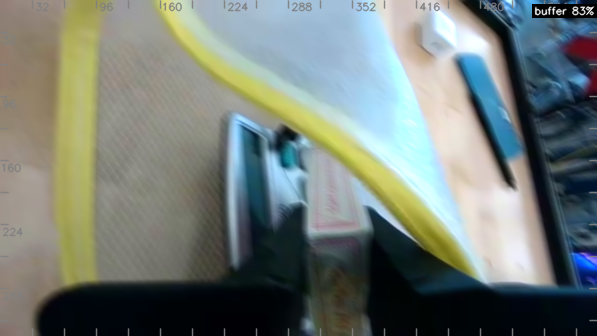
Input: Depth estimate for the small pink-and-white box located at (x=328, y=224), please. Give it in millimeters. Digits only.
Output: 82
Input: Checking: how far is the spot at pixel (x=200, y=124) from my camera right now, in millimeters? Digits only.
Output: 192
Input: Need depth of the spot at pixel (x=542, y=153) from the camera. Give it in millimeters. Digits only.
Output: 466
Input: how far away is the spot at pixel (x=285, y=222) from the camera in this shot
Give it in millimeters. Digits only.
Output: 91
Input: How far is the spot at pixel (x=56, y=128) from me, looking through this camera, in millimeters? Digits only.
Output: 151
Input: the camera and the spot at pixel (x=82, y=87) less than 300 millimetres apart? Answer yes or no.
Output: yes
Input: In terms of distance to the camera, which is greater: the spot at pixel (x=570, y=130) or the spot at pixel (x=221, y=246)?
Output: spot at pixel (x=570, y=130)
